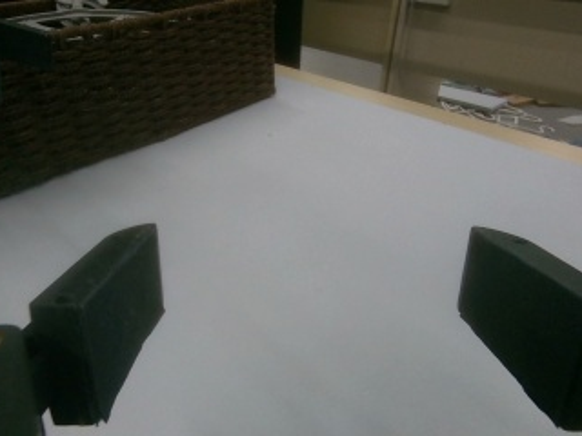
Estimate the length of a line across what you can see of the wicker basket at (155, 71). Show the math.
Actual size ~ 11.6 cm
Opposite edges: (67, 29), (113, 155)
Size in the image = sqrt((113 - 67)**2 + (155 - 29)**2) = 134 px
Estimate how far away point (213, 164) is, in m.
0.38
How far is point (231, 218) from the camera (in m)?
0.31
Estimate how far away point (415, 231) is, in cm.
29.6
